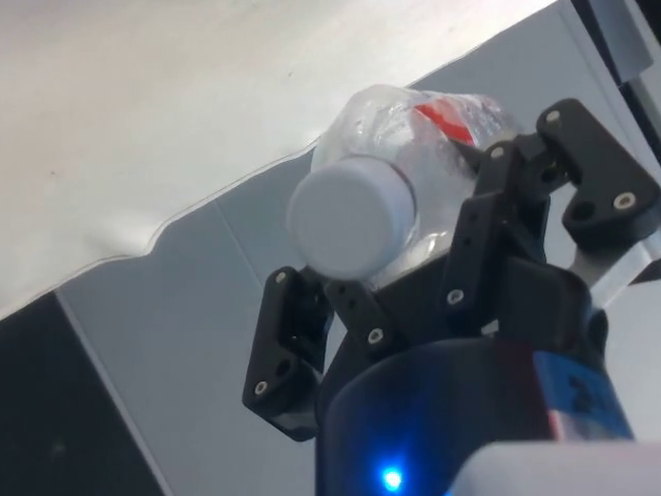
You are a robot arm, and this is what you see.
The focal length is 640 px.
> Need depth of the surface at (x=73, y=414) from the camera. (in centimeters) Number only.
115.2
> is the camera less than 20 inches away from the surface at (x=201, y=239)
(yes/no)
no
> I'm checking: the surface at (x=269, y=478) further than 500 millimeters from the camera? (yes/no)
yes
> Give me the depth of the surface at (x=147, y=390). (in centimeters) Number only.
124.4
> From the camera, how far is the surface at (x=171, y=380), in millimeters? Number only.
1240
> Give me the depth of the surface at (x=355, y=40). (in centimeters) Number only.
42.8
